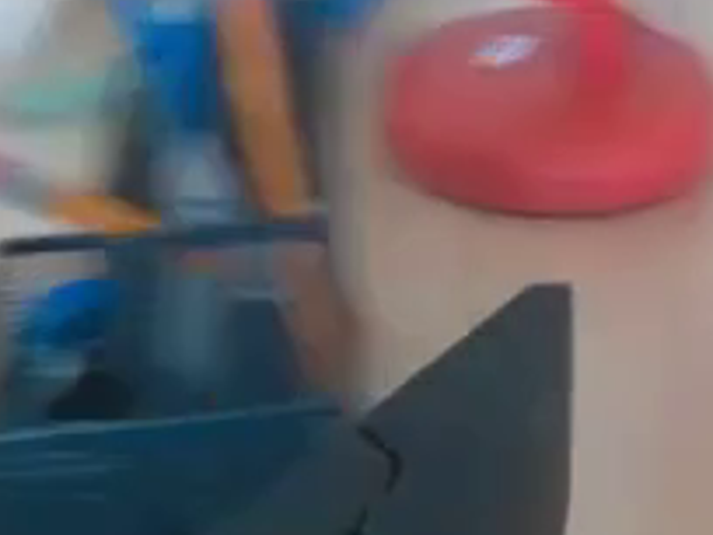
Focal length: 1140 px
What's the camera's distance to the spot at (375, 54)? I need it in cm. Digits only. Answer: 56
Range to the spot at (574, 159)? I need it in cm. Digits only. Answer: 42
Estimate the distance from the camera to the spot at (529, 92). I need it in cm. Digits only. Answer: 46
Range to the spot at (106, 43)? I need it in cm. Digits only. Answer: 58
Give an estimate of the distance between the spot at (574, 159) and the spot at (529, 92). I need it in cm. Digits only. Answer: 5
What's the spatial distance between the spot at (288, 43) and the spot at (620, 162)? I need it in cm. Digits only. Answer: 16
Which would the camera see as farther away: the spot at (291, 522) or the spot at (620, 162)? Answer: spot at (620, 162)
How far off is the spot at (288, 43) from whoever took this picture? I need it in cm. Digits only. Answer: 31
